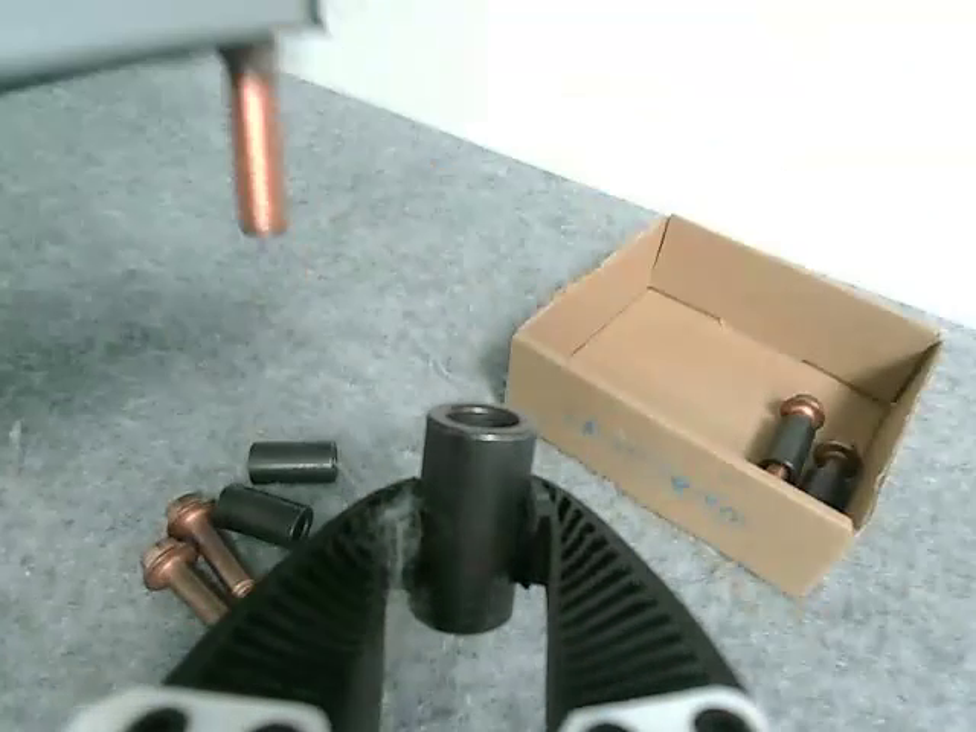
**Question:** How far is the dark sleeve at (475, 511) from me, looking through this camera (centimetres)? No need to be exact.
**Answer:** Around 11 cm.

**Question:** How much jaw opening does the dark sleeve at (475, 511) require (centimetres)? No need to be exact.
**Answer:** Around 2 cm.

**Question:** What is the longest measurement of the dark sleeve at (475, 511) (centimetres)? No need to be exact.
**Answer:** Around 4 cm.

